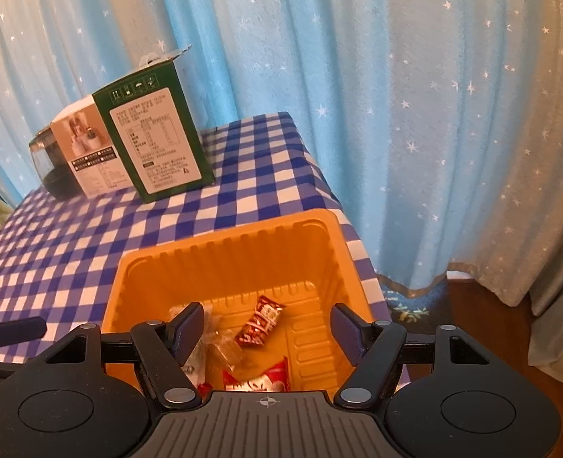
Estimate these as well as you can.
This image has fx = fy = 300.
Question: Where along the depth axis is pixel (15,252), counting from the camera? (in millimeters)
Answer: 435

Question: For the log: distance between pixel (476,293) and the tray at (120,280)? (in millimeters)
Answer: 1230

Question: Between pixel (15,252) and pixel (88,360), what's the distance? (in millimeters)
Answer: 620

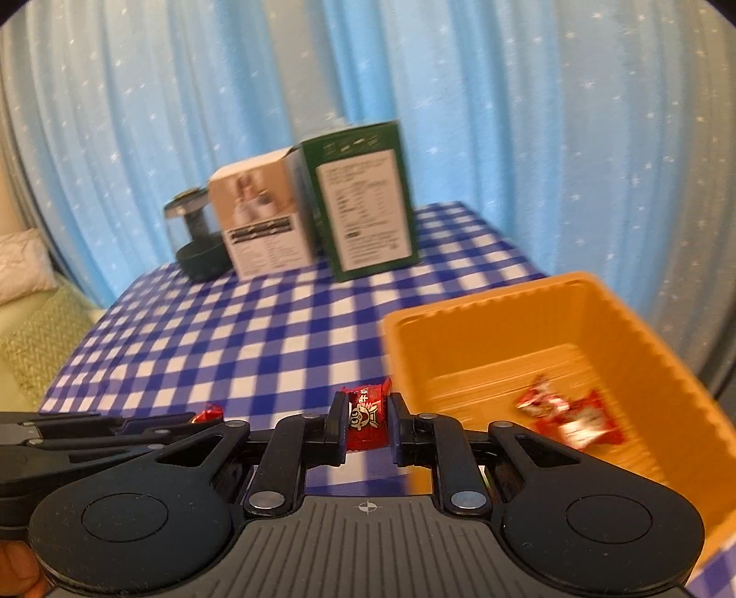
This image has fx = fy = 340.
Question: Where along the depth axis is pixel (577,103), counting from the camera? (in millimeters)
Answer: 507

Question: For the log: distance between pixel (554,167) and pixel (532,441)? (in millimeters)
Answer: 747

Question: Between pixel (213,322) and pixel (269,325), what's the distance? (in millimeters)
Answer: 107

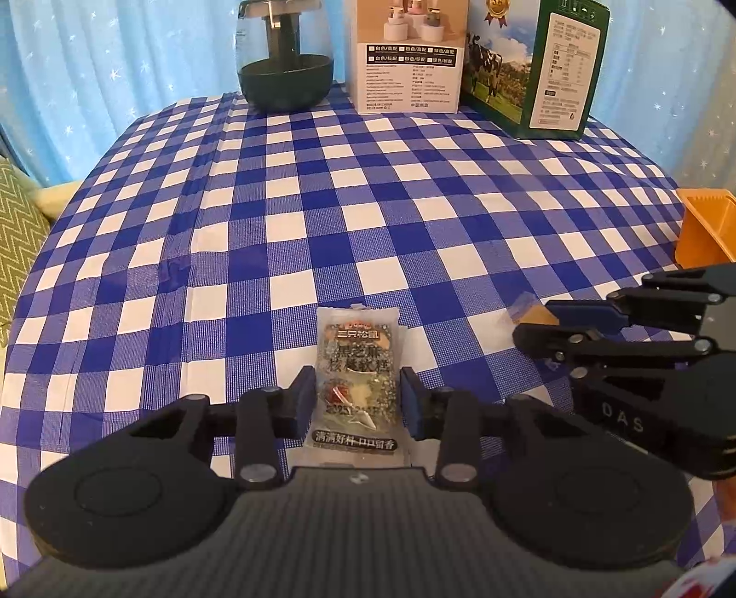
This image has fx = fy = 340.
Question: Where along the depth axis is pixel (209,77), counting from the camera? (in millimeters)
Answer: 598

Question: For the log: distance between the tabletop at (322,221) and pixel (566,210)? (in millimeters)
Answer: 214

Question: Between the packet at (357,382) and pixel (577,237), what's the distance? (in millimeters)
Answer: 223

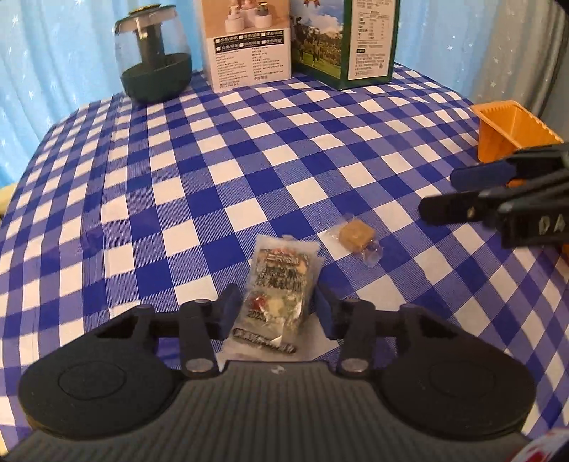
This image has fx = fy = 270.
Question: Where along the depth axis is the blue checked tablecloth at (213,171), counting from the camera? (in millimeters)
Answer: 245

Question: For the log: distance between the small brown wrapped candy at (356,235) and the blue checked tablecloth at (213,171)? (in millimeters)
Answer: 144

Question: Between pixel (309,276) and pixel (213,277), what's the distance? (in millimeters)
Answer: 68

